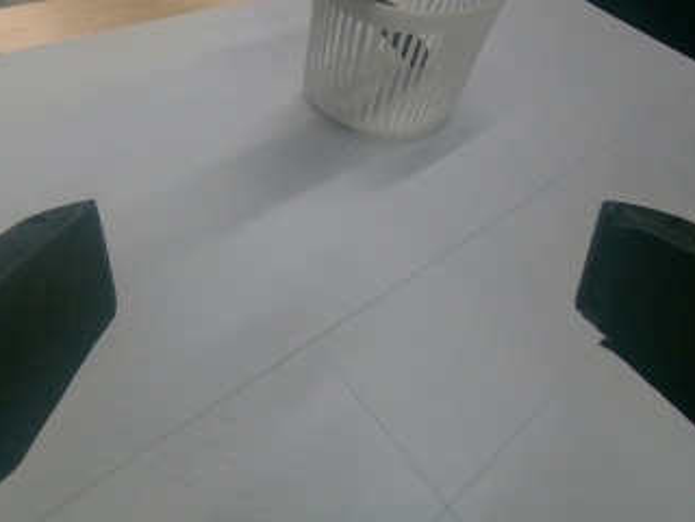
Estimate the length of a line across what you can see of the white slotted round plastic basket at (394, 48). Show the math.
Physical size: about 10.9 cm
Opposite edges: (307, 68), (470, 68)
Size in the image = 470 - 307 = 163 px
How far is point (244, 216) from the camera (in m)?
0.274
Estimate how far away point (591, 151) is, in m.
0.370
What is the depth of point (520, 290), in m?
0.273
